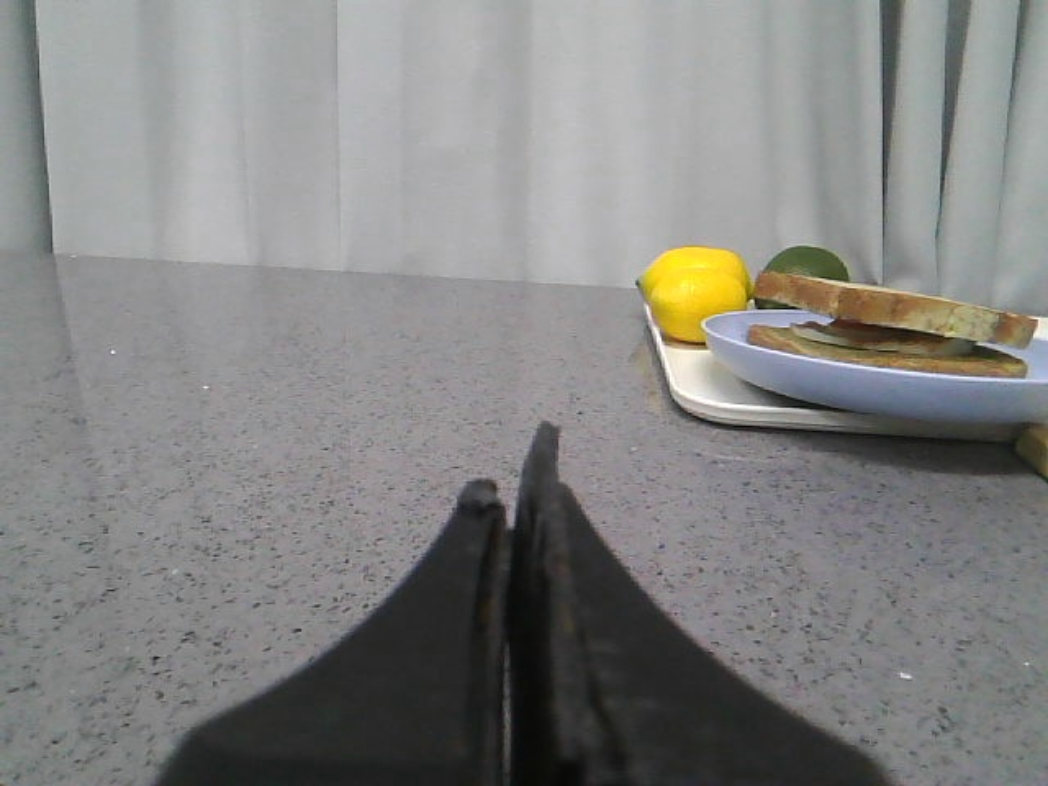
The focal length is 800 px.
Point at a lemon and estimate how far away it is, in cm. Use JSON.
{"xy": [690, 295], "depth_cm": 57.1}
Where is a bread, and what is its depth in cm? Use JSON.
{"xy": [868, 303], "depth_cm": 43.7}
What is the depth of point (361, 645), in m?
0.070
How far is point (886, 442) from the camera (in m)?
0.440
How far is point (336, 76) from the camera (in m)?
0.738
